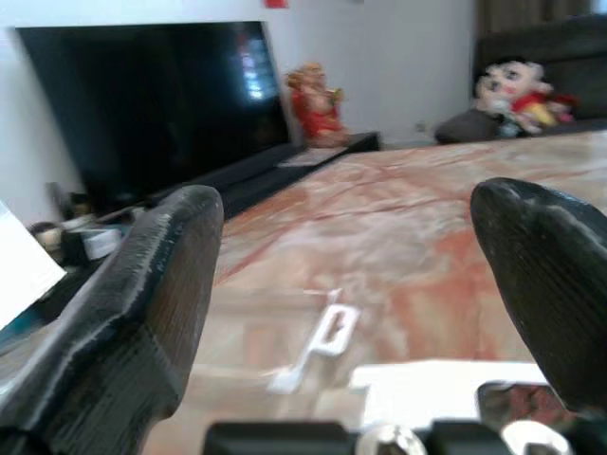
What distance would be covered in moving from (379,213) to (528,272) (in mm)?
436

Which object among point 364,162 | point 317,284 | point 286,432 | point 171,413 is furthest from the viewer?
point 364,162

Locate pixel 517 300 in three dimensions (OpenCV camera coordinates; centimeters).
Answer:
(4.7, 1.7, 8.2)

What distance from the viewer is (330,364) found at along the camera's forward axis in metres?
0.264

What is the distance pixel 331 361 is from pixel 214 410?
0.083m

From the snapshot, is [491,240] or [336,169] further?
[336,169]

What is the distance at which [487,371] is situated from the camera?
189 mm

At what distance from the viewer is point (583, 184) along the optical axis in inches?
17.65

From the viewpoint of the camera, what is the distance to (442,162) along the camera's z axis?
667mm

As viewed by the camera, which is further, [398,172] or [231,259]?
[398,172]

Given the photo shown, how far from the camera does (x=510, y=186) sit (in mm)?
85

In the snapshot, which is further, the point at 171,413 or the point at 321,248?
the point at 321,248

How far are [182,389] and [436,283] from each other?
0.290m

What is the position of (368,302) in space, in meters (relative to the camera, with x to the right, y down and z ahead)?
(0.057, 0.067, 0.323)

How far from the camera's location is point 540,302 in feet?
0.242

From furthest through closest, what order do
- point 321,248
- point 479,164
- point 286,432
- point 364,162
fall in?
point 364,162
point 479,164
point 321,248
point 286,432

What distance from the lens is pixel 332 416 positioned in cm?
22.4

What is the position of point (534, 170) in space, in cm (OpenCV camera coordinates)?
(32.5, -7.4, 53.3)

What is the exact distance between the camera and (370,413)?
0.185 m

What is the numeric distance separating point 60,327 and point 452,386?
0.180m

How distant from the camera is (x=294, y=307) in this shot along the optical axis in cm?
34.1

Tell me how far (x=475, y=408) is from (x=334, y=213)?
39.1 centimetres

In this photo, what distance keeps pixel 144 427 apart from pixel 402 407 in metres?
0.149
